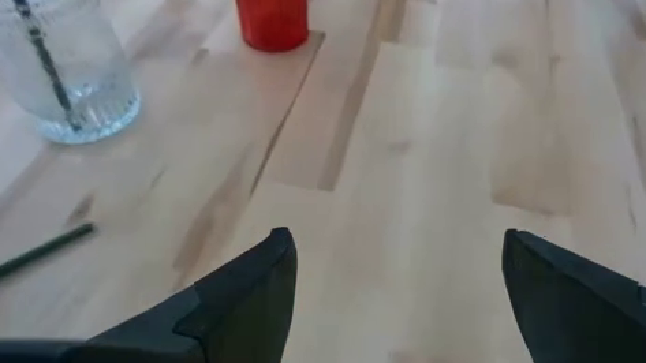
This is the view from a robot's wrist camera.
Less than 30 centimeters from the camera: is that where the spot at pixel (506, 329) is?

Yes.

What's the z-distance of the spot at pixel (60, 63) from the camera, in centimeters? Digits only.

24.6

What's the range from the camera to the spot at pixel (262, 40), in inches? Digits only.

13.0

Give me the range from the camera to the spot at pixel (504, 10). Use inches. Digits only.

14.7

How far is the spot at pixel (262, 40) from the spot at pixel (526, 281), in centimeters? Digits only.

28.3

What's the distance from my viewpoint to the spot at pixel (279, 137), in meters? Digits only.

0.277

